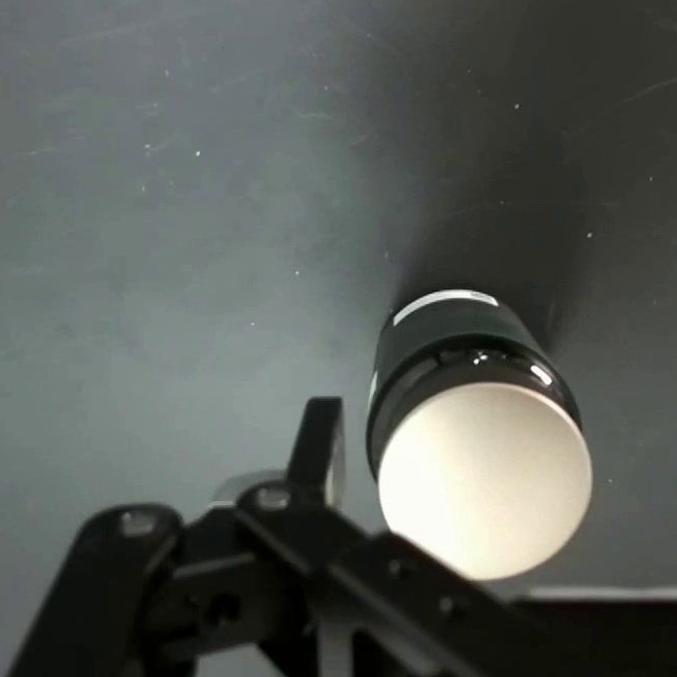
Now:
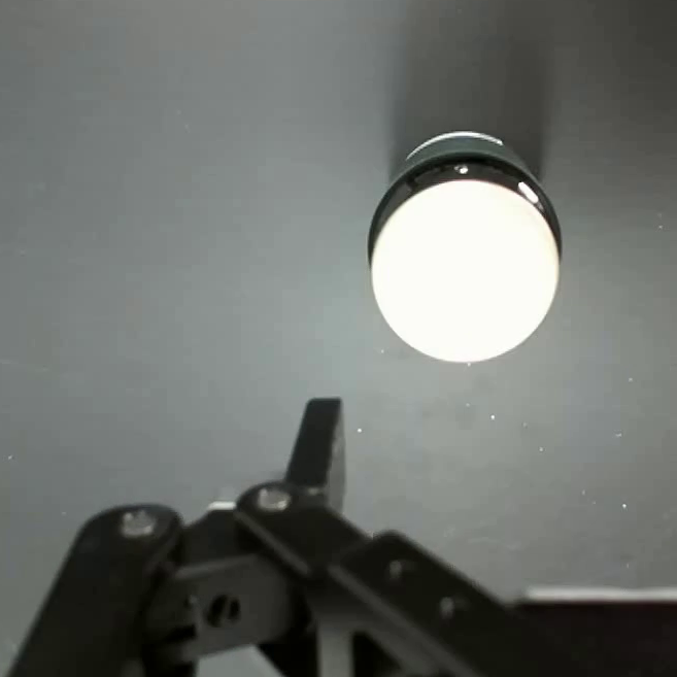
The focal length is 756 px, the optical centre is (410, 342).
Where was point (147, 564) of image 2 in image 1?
on the gripper
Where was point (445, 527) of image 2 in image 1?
[267, 82]
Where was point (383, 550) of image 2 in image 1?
on the gripper
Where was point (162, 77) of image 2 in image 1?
out of view
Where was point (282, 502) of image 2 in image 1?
on the gripper
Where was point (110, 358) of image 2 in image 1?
out of view
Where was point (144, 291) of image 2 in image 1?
out of view
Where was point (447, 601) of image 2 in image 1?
on the gripper
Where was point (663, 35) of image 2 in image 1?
out of view
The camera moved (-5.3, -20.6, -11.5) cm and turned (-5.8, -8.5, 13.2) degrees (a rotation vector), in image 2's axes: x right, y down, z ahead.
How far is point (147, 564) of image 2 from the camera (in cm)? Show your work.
Same point in image 1: it moves with the camera, so can't triangulate
Estimated depth ≈ 9.9 cm
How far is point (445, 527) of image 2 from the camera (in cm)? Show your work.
Same point in image 1: (267, 82)
Lens distortion: small
Corrected for the turn = (267, 82) rotated by (5.8, 8.5, -13.2) degrees = (312, 29)
Parallax in y = 29 - 527 = -498 px
Pixels from centre = 29 - 342 = -313 px
Depth = (focal length * move down - pixels from centre * move ahead) / parallax = (756 * (-20.6) - (-313) * (-11.5)) / (-498) = (-15573.6 - 3599.5) / (-498) = -19173.1 / (-498) = 38.5 cm
